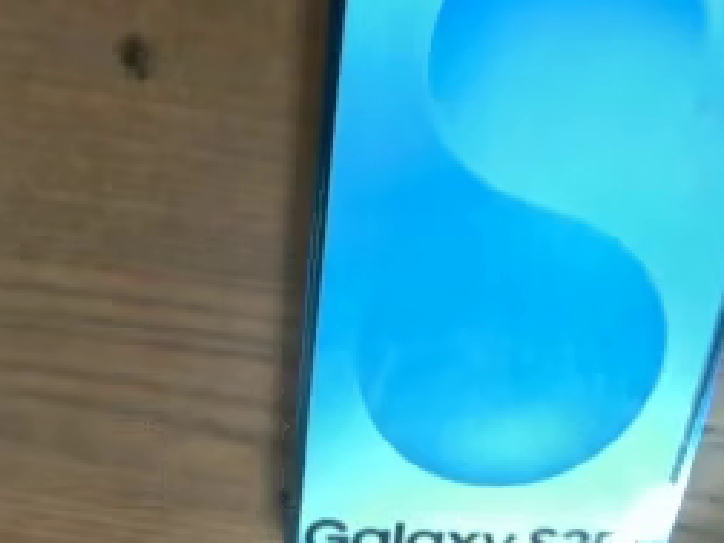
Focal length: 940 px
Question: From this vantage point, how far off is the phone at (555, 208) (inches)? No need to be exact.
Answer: Roughly 6 inches from the viewpoint.

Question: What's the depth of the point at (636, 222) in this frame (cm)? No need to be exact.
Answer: It's 16 centimetres away.

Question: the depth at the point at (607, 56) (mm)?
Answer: Roughly 152 millimetres.

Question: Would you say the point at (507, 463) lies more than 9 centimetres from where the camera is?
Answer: Yep.

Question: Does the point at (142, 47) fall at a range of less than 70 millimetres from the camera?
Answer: Nope.

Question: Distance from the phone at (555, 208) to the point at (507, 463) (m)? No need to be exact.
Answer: Somewhere around 0.05 metres.

